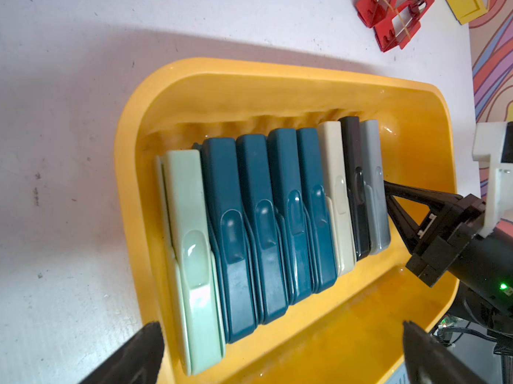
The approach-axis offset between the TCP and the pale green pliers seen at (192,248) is 6.4 cm.
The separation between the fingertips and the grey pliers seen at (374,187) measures 20.8 cm.
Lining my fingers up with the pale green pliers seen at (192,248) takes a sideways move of 5.4 cm to the left.
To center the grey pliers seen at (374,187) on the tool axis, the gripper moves 10.4 cm to the right and 2.1 cm down.
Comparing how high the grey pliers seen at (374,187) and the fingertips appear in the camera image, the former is higher.
